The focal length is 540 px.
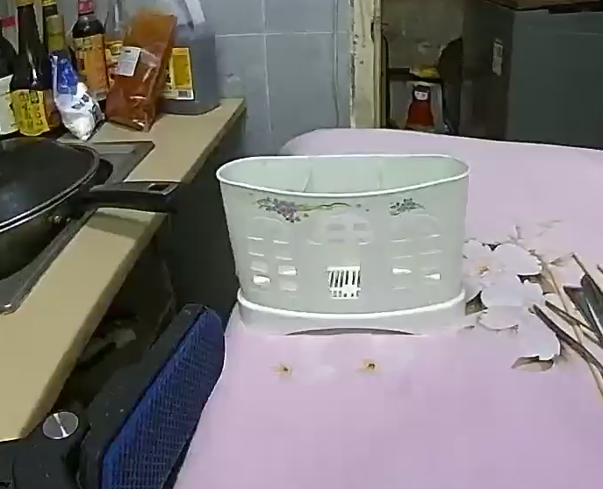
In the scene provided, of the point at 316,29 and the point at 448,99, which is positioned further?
the point at 448,99

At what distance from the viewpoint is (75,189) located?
2.038 feet

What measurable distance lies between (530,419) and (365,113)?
76.2 cm

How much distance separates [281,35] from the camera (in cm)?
92.5

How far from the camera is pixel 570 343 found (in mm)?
378

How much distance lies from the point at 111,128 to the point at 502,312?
0.736 meters

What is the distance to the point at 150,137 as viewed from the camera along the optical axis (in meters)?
0.842

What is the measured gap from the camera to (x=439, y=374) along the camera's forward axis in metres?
0.372

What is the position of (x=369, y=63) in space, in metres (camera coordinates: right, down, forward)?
(0.117, -0.329, 0.939)

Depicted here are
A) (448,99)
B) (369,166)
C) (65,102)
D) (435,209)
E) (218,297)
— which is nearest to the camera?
(435,209)

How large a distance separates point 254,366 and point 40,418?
0.180m

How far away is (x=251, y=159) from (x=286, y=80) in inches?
23.28

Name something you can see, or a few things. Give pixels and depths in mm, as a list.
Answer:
- white plastic utensil holder (344, 241): 382 mm

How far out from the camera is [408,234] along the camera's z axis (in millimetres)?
377

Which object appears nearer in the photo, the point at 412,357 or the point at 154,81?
the point at 412,357

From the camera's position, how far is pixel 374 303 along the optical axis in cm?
40.6

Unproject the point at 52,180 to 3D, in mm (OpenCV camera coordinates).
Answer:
(-319, -67, 629)

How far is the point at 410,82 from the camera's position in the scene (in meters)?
1.975
